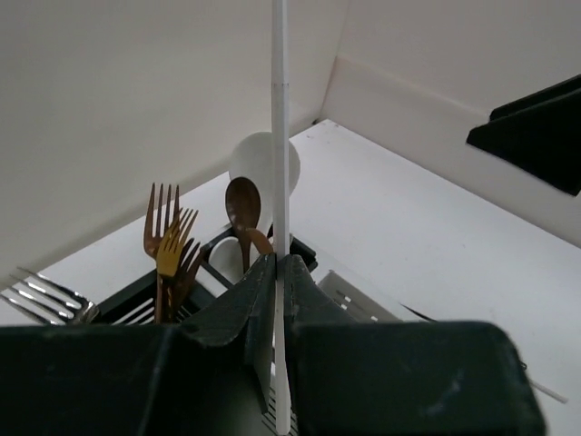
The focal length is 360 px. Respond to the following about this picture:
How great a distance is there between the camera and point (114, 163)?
16.74 inches

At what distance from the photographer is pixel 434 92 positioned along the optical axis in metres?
0.677

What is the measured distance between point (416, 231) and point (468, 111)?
0.262 meters

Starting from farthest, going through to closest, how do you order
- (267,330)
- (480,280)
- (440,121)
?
(440,121), (480,280), (267,330)

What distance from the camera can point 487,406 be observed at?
2.9 cm

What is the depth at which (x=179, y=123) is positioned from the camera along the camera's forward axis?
1.564 ft

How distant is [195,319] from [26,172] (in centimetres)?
36.1

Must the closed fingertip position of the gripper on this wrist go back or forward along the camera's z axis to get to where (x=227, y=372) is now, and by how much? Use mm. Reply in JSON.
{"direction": "back", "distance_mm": 100}

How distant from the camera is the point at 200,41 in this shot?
0.430m

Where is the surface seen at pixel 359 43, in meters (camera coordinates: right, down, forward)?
(0.133, -0.363, 0.713)

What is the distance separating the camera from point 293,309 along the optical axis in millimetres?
87

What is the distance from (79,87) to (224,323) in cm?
36.0

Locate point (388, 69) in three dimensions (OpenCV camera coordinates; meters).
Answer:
(0.191, -0.306, 0.704)

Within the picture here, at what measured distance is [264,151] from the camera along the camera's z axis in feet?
1.044

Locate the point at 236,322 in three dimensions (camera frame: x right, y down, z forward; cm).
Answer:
(-1.3, 2.2, 7.9)

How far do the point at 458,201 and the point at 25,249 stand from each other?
0.688m

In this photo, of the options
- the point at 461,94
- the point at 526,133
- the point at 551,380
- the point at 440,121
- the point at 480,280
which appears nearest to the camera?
the point at 526,133

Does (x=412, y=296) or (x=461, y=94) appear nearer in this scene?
(x=412, y=296)

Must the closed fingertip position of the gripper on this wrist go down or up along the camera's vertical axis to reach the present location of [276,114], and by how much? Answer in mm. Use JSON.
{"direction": "up", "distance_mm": 55}

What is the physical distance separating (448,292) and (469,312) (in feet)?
0.122

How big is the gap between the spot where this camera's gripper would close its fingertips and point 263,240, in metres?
0.101

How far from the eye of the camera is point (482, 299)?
51.1cm

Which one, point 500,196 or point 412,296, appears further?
point 500,196

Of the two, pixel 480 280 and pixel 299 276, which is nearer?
pixel 299 276

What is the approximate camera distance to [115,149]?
414 millimetres

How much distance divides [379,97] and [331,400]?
2.578ft

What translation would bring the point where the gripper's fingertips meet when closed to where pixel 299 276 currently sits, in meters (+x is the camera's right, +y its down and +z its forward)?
(0.008, 0.001, -0.037)
